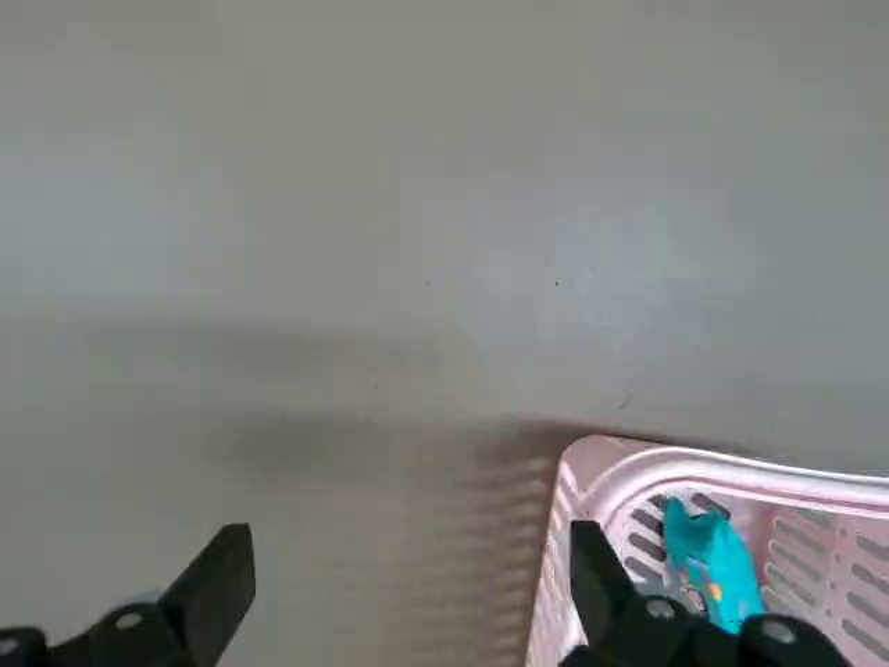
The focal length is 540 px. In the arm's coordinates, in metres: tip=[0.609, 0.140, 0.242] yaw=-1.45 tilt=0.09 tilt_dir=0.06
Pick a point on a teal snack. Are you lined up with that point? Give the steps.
Teal snack: at (709, 555)
Where the gripper would land: (434, 402)
Offset right in the image ≈ 0.182 m
Offset up in the image ≈ -0.097 m
Image right, in the arm's axes = (cos(yaw), sin(yaw)) = (cos(-1.45), sin(-1.45)) = (0.121, -0.993)
Image up, in the arm's axes = (-sin(yaw), cos(yaw)) = (0.993, 0.121)
Move = offset right × image right + offset up × image up = 0.182 × (0.121, -0.993) + (-0.097) × (0.993, 0.121) = (-0.074, -0.192) m
New position = tip + move = (0.609, 0.140) + (-0.074, -0.192) = (0.535, -0.052) m
Length of the move = √((-0.074)² + (-0.192)²) = 0.206 m
Lined up (within 0.02 m)? 0.206 ≥ 0.02, so no
